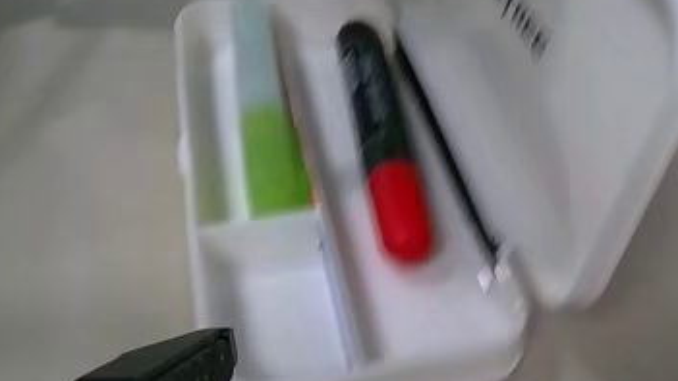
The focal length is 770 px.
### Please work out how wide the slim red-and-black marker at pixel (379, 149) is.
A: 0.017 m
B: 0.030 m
A: 0.017 m

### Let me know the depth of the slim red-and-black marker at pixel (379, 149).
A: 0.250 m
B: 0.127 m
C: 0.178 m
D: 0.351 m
A: 0.250 m

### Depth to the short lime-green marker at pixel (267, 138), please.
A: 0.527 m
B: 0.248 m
B: 0.248 m

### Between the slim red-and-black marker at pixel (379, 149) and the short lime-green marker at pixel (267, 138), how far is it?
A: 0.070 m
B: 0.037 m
B: 0.037 m

